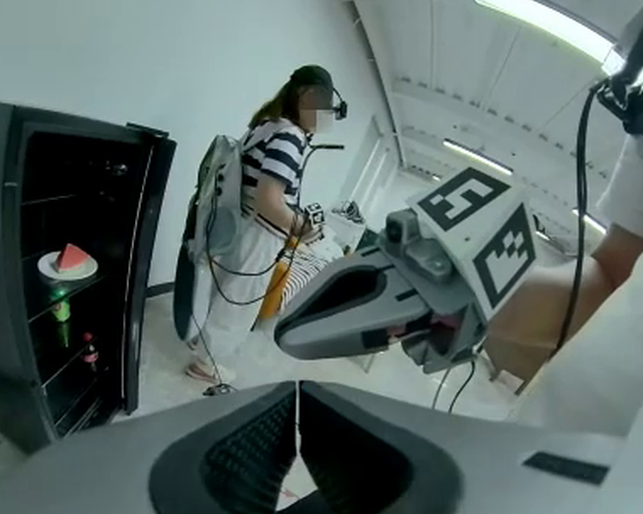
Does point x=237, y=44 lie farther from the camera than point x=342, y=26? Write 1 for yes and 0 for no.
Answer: 0
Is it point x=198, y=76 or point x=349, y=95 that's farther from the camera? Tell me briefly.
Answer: Point x=349, y=95, by depth.
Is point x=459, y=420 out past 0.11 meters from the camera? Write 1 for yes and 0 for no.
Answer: 0
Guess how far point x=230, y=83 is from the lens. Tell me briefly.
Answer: Roughly 1.26 meters from the viewpoint.
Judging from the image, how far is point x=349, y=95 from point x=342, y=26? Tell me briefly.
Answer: 0.75 meters or so.
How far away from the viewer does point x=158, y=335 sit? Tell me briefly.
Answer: 1.22 meters.
